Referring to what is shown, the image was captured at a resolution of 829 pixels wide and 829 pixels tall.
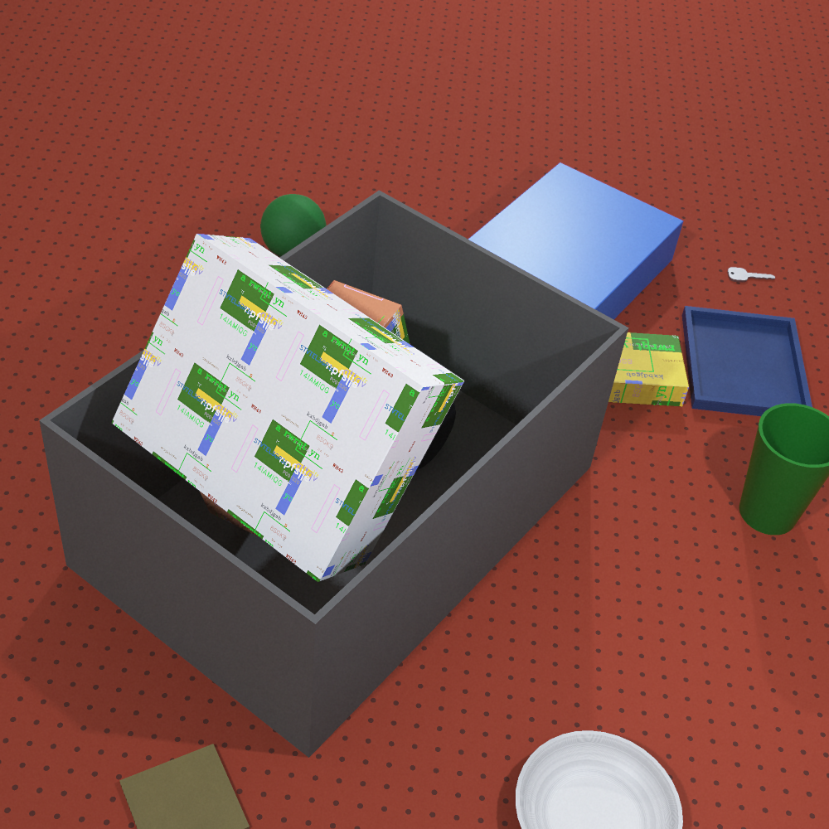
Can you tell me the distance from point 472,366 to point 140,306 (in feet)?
1.102

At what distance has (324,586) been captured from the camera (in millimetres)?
1031

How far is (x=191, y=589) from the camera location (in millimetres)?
898

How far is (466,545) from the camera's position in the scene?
38.31 inches

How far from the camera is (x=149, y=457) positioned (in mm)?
1036

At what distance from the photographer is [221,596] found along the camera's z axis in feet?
2.863

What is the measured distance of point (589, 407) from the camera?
3.446 feet

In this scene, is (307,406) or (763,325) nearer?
(307,406)

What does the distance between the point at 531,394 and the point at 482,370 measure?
0.055 m

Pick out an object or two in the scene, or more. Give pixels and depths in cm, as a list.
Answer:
- ball (290, 222): 126.5 cm
- box (651, 371): 120.2 cm

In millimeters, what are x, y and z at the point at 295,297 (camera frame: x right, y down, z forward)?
(-79, -78, 851)

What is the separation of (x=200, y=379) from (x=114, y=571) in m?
0.186

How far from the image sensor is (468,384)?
1186 millimetres

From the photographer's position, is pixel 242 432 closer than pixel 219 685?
Yes

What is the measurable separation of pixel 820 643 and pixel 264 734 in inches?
17.81

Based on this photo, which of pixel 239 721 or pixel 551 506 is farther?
pixel 551 506

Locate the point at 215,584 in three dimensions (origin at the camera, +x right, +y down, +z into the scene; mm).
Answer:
(-136, 116, 869)

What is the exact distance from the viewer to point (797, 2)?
1.791m
